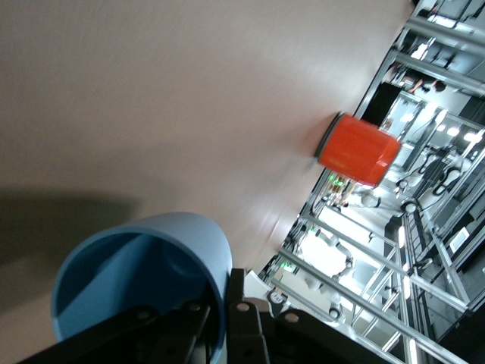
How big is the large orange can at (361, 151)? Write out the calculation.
Actual span ≈ 18.9 cm
Edges: (328, 135), (388, 165)
Apparent span = √((388 − 328)² + (165 − 135)²) = 67 px
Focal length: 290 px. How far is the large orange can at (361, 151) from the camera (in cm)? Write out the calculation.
Distance = focal length × actual span / apparent span = 290 × 18.9 / 67 = 81.8 cm
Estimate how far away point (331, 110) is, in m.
0.771
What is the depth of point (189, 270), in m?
0.226
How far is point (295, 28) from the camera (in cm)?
31.0
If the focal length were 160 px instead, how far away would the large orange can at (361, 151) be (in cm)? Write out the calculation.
Distance = focal length × actual span / apparent span = 160 × 18.9 / 67 = 45.1 cm
